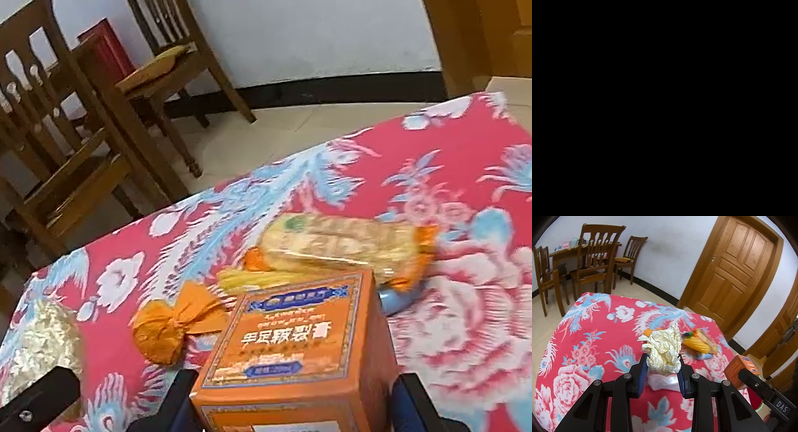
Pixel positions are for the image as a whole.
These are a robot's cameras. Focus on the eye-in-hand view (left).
Does the camera see the orange box at (x=304, y=382) at a greater distance than the point at (x=293, y=235)? Answer: No
Which object has the greater depth, the point at (x=94, y=389) or the biscuit packet at (x=339, y=241)? Answer: The point at (x=94, y=389)
How far is the orange wrapper at (x=169, y=329) from me, looking through this camera? Answer: 0.289 metres
Could you figure out which of the point at (x=203, y=126) and the point at (x=108, y=128) is farther away? Answer: The point at (x=203, y=126)
I need the depth offset of the point at (x=485, y=208) relative to the point at (x=360, y=299), please. Answer: 0.153 metres
Calculate the distance from the point at (x=203, y=126) to the orange box at (x=304, y=382). Answer: 2.193 metres
Please tell me the depth of the point at (x=251, y=263) as seen from the camera. Answer: 0.247 metres
